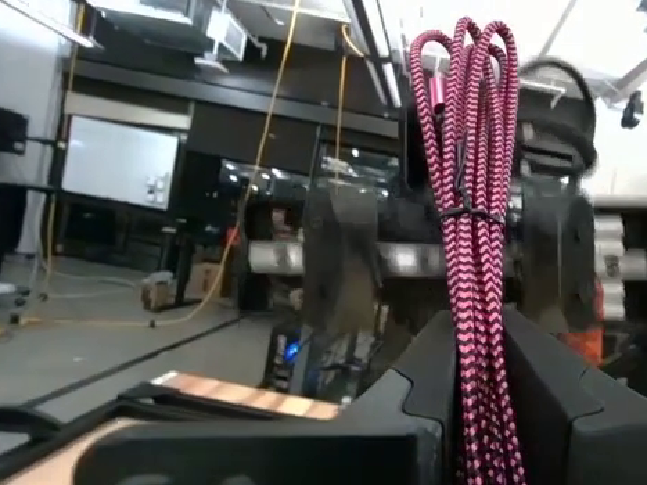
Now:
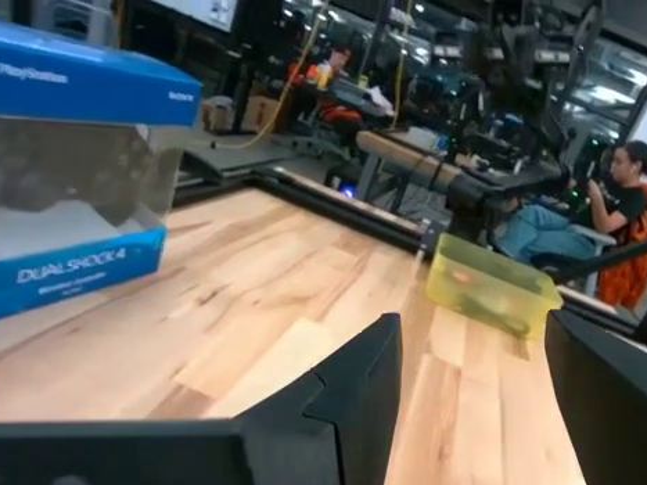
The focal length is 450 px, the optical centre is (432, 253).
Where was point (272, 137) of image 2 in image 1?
[218, 301]
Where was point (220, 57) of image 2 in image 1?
[160, 233]
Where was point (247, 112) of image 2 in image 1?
[190, 282]
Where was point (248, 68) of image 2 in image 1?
[186, 240]
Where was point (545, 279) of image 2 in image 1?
hidden
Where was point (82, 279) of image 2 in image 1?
out of view
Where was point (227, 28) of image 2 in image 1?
[164, 206]
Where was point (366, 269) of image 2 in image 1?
out of view
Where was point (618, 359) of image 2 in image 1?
on the gripper
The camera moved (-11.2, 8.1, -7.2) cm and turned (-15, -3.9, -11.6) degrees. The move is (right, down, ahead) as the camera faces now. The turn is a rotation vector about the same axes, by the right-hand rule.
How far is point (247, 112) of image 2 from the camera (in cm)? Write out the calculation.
Same point in image 1: (190, 282)
Lens distortion: small
With the camera's turn undone = (190, 282) rotated by (15, 3.9, 11.6) degrees = (232, 118)
Disparity in x = 232 - 247 = -15 px
Pixels from centre = 232 - 432 = -200 px
Depth = (focal length * move right - pixels from centre * move ahead) / disparity = (450 * (-11.2) - (-200) * (-7.2)) / (-15) = (-5040 - 1440) / (-15) = -6480 / (-15) = 432.0 cm
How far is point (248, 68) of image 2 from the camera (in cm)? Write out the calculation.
Same point in image 1: (186, 240)
Lens distortion: small
With the camera's turn undone = (186, 240) rotated by (15, 3.9, 11.6) degrees = (232, 73)
Disparity in x = 232 - 248 = -16 px
Pixels from centre = 232 - 432 = -200 px
Depth = (focal length * move right - pixels from centre * move ahead) / disparity = (450 * (-11.2) - (-200) * (-7.2)) / (-16) = (-5040 - 1440) / (-16) = -6480 / (-16) = 405.0 cm
